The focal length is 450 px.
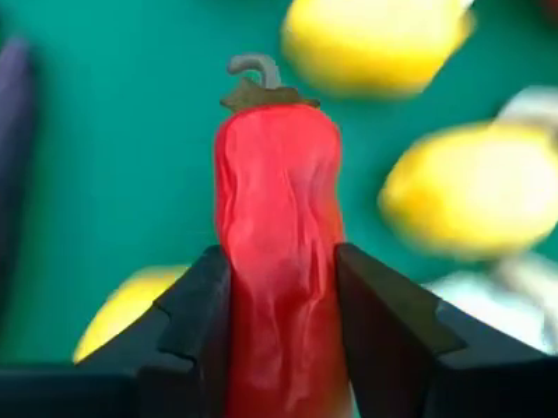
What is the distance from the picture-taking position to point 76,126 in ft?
0.650

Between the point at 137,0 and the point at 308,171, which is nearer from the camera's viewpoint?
the point at 308,171

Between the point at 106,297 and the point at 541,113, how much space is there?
0.688ft

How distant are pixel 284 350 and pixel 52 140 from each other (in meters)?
0.156

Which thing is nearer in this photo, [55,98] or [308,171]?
[308,171]

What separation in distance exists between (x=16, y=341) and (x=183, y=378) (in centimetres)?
16.5

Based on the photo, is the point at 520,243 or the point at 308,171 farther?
the point at 520,243

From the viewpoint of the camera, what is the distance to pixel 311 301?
9.8cm

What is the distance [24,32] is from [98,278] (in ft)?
0.387

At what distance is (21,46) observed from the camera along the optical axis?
185 millimetres

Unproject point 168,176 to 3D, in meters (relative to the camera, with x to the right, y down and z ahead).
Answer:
(-0.051, -0.015, 0.205)

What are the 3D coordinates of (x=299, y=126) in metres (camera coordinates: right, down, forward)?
(0.005, -0.020, 0.113)

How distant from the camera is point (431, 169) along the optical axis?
0.606ft

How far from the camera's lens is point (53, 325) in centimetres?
19.3

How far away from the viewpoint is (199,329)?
0.229 ft

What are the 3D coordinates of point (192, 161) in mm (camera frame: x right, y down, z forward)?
(-40, -22, 206)

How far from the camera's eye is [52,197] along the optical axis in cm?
19.5

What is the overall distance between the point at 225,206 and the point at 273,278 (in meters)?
0.020

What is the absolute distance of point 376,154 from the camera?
0.216 metres

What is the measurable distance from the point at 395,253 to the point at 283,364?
0.131 meters

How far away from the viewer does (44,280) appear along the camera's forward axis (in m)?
0.193
